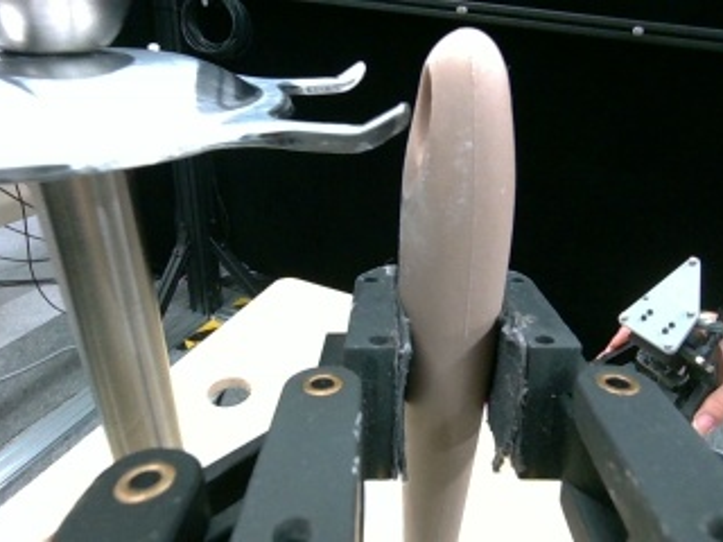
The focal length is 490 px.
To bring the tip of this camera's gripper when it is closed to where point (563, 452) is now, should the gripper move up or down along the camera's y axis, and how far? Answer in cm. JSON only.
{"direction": "down", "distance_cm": 2.2}

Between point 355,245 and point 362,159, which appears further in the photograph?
point 355,245

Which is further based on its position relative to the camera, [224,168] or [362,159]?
[224,168]

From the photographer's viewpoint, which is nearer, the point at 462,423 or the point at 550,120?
the point at 462,423

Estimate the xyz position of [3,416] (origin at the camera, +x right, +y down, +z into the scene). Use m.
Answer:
(-0.896, 0.367, 1.299)

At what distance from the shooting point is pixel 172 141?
0.07 meters

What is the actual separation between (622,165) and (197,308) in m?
1.33

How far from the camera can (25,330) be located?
158.0cm

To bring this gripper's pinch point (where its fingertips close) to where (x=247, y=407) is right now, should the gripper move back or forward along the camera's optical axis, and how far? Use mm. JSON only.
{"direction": "forward", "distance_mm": 438}

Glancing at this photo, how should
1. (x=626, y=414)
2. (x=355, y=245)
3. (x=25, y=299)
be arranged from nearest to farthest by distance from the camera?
(x=626, y=414) → (x=355, y=245) → (x=25, y=299)

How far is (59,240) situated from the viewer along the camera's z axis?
0.10 meters

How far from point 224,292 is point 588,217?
3.886 ft

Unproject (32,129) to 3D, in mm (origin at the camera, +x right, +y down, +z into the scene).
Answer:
(-42, -18, 66)

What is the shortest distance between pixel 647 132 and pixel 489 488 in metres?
0.86

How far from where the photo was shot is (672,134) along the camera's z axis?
38.05 inches

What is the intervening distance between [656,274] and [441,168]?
4.039 feet

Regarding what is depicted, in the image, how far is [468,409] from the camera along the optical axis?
92 millimetres

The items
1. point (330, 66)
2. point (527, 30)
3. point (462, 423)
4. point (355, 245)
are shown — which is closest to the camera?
point (462, 423)

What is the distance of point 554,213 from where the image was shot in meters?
1.13

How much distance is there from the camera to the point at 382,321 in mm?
85

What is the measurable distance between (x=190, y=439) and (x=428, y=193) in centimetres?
50.4

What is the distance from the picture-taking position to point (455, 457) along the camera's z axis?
0.316 feet

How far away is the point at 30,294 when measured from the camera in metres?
1.74

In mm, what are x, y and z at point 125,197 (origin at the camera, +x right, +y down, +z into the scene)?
(-47, -15, 103)

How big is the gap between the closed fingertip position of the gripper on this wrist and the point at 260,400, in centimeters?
48.7

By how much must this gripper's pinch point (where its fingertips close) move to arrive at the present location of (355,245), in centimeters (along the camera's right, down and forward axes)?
(-3.2, -8.1, 129.2)

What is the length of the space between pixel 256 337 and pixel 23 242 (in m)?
1.73
